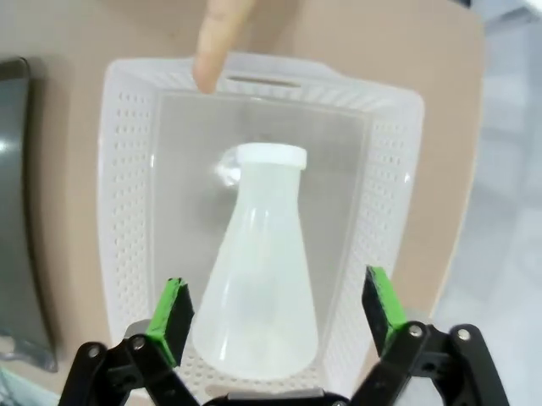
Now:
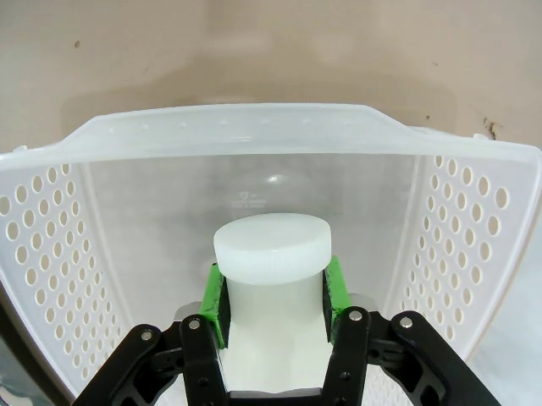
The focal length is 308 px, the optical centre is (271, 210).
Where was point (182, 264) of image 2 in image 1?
[207, 183]
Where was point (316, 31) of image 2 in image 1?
[310, 52]
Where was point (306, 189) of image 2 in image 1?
[295, 140]
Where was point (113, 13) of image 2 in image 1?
[200, 23]
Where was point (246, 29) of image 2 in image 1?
[273, 46]
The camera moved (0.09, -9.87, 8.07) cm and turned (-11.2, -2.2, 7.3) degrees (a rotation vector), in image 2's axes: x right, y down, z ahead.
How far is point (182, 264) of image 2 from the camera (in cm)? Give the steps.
Same point in image 1: (207, 183)
Lens distortion: small
Corrected for the turn = (207, 183) rotated by (11.2, 2.2, -7.3) degrees = (210, 129)
Disparity in y = 129 − 264 = -135 px
Pixels from centre = 129 − 210 = -81 px
Depth = (focal length × move down − pixels from centre × move ahead) / disparity = (308 × (-9.87) − (-81) × 8.07) / (-135) = (-3039.96 − (-653.67)) / (-135) = -2386.29 / (-135) = 17.7 cm
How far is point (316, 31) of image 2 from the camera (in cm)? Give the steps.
Same point in image 1: (310, 52)
Lens distortion: too large to triangulate
Depth by eye ≈ 12.1 cm
